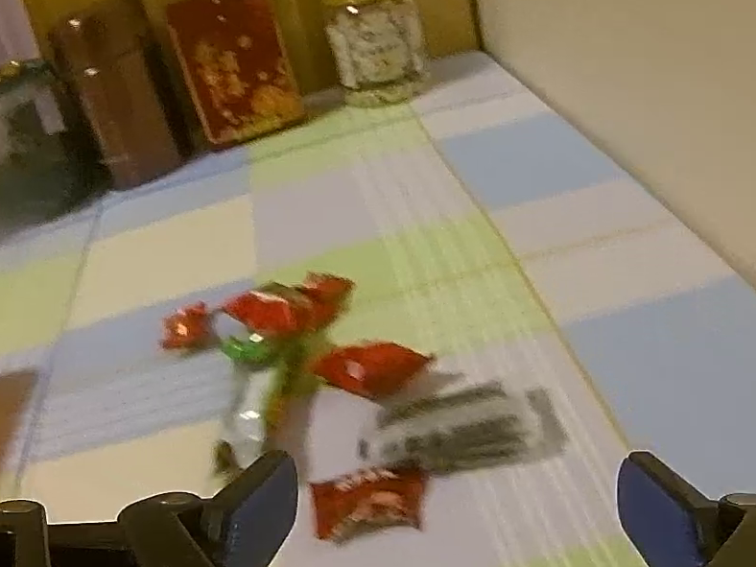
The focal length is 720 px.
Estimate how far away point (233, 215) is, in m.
0.610
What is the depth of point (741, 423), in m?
0.330
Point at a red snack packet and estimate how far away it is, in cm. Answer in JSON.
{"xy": [361, 501], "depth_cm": 32.0}
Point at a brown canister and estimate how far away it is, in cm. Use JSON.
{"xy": [105, 51], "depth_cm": 63.1}
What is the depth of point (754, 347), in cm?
36.9
